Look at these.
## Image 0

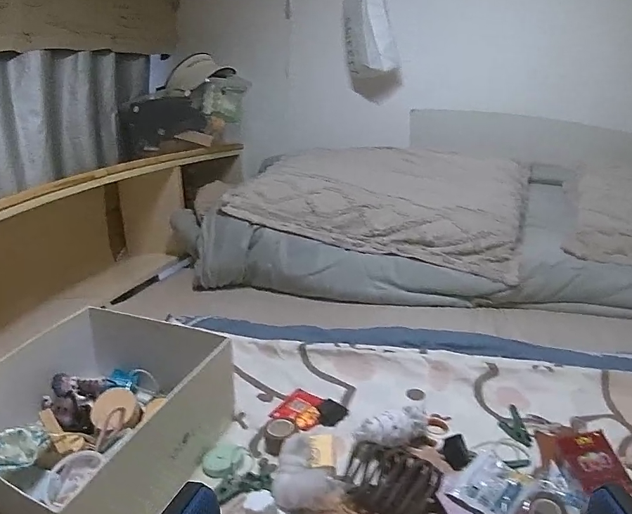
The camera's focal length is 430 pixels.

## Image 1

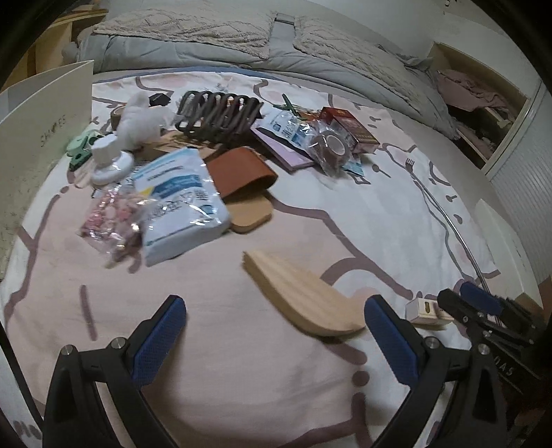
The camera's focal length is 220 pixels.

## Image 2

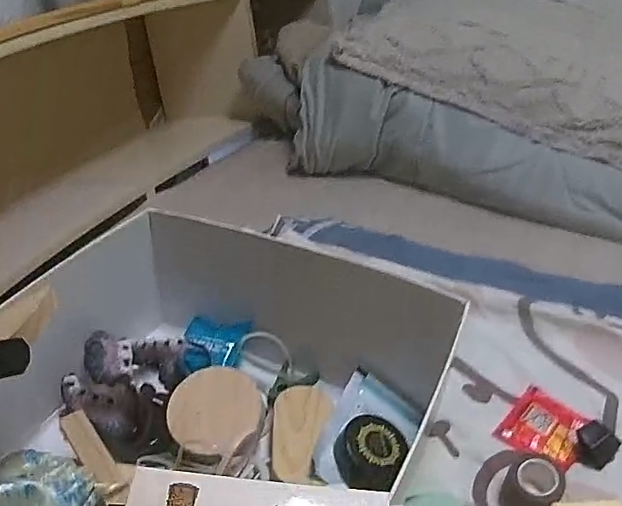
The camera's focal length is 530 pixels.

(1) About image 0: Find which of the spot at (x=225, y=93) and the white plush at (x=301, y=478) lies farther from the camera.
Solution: The spot at (x=225, y=93), by depth.
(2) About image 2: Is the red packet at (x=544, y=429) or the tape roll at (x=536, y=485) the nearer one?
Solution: Looks like the tape roll.
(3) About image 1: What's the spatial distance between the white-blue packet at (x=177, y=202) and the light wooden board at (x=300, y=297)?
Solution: Looks like 4.2 in.
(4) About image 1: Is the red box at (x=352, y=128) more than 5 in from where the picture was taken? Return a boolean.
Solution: True
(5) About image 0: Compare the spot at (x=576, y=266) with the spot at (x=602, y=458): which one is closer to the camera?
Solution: I'd say the spot at (x=602, y=458).
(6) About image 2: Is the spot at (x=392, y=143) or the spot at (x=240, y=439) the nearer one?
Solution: The spot at (x=240, y=439) is nearer the lens.
